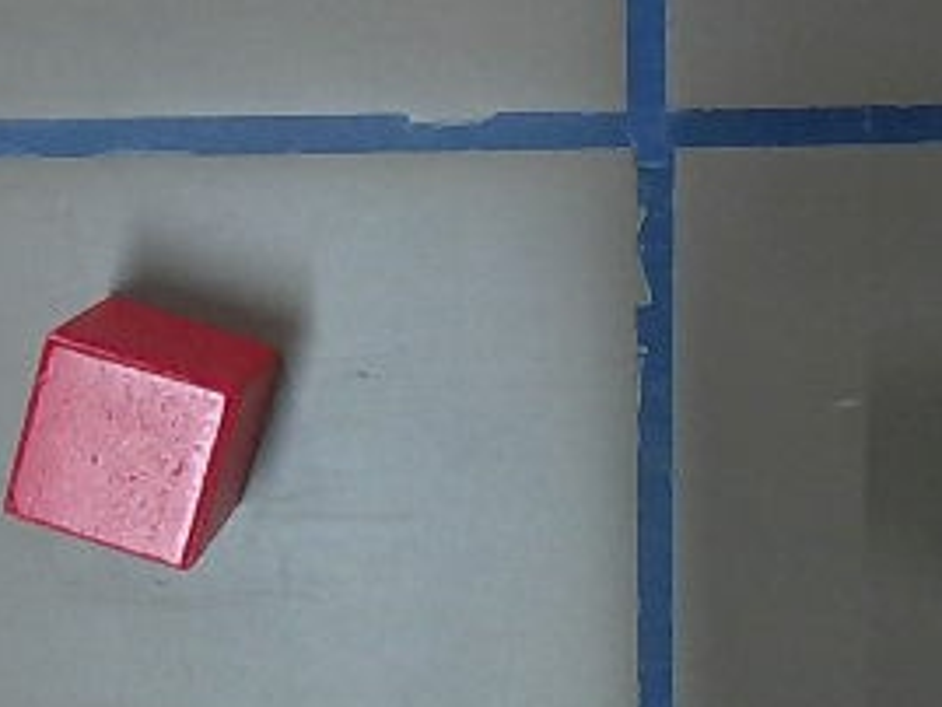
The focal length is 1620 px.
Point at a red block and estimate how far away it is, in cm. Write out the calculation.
Position in the image: (148, 411)
Opposite edges: (103, 545), (177, 315)
Size in the image = √((177 - 103)² + (545 - 315)²) = 242 px
Actual size ≈ 6.4 cm
Distance = focal length × actual size / size in the image = 1620 × 6.4 / 242 = 42.8 cm
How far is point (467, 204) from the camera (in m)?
0.43
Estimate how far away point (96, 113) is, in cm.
42.6
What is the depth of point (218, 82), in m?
0.42
